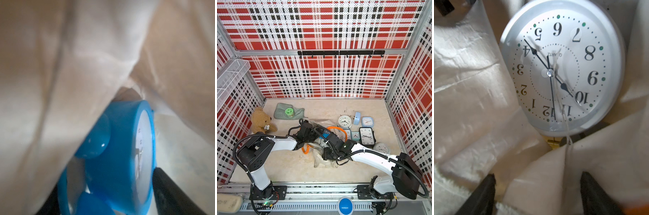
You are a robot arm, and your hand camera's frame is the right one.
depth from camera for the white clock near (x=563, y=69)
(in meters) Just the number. 0.148
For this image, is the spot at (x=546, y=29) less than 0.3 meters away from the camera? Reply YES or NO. YES.
